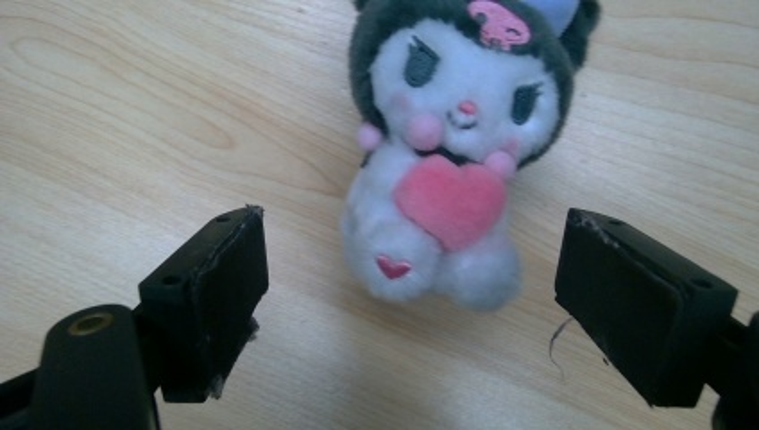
the plush toy at x=464, y=67 observed depth (centimeters) ... 10.4
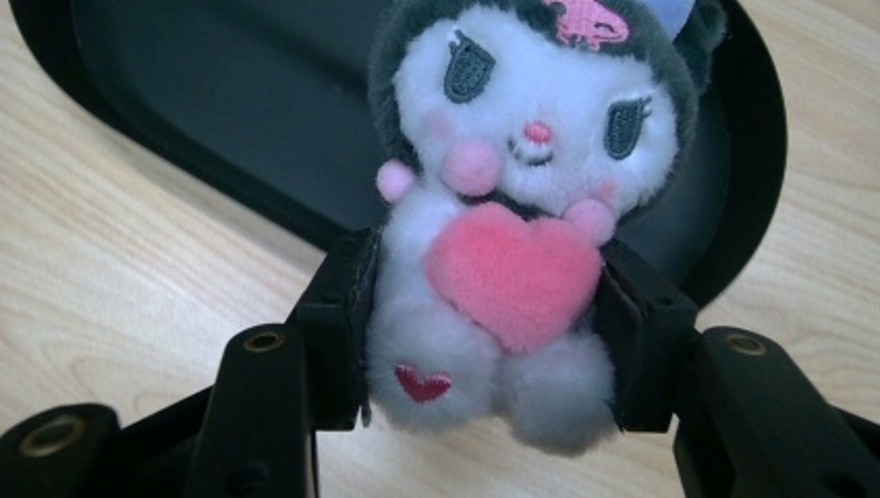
the pink heart at x=515, y=268 observed depth (centimeters) ... 7.2
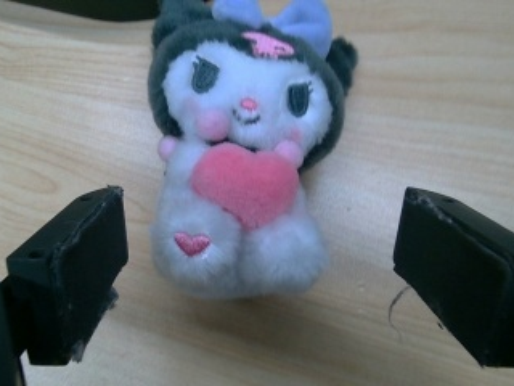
the plush toy at x=251, y=78 observed depth (centimeters) ... 11.0
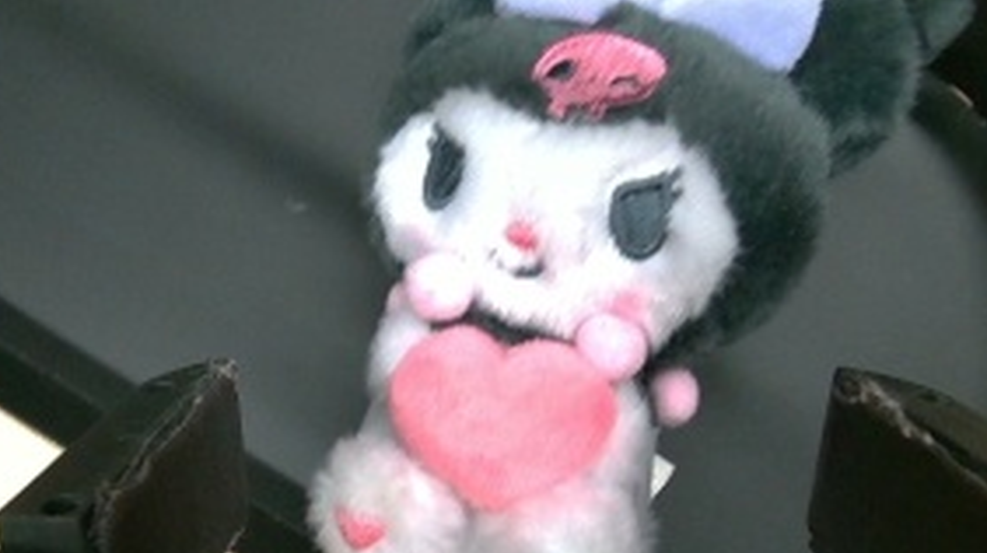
the pink heart at x=505, y=407 observed depth (centimeters) ... 10.6
